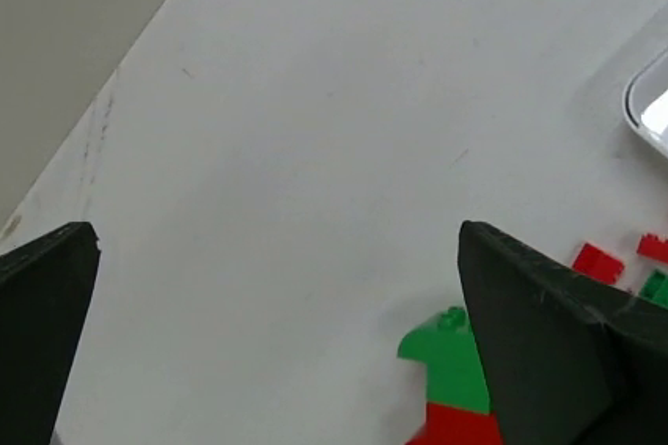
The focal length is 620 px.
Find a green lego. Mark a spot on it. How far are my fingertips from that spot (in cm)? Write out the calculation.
Where the fingertips would meet: at (272, 234), depth ≈ 14.9 cm
Green lego: at (440, 343), depth ≈ 30.1 cm
Forward = object depth - fingertip depth = 30.1 - 14.9 = 15.2 cm
Right of the fingertips ≈ 7.7 cm
Down from the fingertips ≈ 7.0 cm
Total distance = sqrt(forward^2 + right^2 + down^2) = sqrt(15.2^2 + 7.7^2 + 7.0^2) = 18.4 cm
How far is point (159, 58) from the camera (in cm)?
49.5
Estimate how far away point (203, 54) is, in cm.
47.1
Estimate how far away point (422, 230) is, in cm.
36.6
